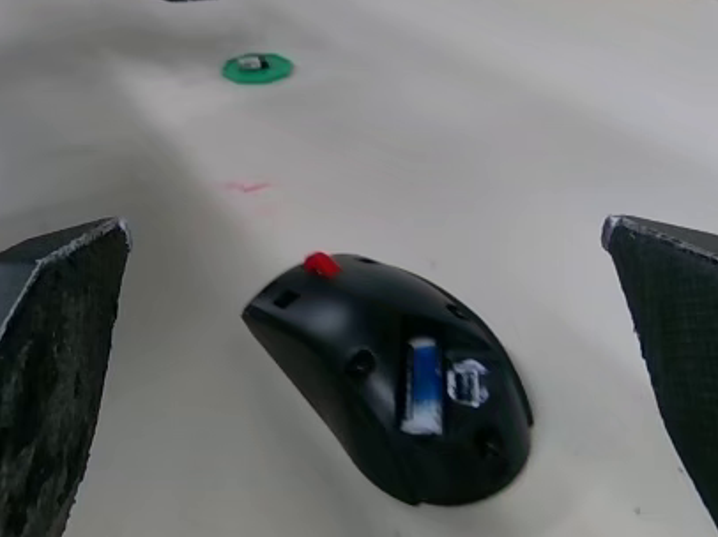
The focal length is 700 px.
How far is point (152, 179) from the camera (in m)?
0.361
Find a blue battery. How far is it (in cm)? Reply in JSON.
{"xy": [423, 387], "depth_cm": 20.0}
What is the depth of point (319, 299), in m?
0.233
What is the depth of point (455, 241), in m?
0.303
